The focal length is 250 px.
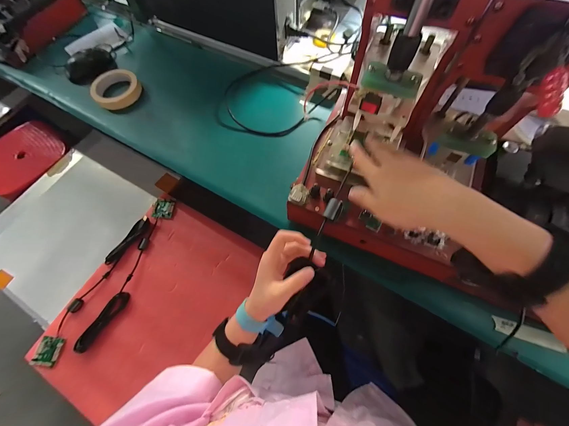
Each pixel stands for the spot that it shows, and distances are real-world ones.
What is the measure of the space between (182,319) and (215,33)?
682 millimetres

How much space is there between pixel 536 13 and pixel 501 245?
19.5 centimetres

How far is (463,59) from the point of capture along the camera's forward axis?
26.8cm

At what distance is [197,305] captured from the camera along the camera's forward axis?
24.23 inches

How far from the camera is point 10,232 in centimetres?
70.0

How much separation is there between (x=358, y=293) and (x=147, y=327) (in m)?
0.79

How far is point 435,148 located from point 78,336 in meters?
0.81

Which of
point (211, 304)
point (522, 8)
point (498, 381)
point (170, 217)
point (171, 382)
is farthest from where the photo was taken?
point (498, 381)

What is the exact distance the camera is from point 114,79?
1.851 ft

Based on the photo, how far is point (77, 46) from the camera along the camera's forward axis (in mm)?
621

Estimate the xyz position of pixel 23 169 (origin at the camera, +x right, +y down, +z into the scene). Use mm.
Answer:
(-896, -149, 859)

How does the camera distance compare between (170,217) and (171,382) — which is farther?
(170,217)

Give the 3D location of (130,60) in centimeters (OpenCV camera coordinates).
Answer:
(-38.0, -37.8, 61.7)

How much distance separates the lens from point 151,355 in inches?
22.77

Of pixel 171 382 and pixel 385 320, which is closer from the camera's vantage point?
pixel 171 382

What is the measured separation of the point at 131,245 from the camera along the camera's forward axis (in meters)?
0.65

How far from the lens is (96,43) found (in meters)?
0.62

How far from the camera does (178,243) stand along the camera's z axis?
66.4 cm

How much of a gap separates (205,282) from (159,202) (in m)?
0.27

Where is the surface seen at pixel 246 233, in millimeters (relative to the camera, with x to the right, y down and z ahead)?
(-102, 54, 678)

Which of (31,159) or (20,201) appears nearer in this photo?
(20,201)

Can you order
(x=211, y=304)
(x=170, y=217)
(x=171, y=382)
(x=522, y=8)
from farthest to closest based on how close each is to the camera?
(x=170, y=217)
(x=211, y=304)
(x=171, y=382)
(x=522, y=8)

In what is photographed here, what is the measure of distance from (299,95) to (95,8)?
2.001ft
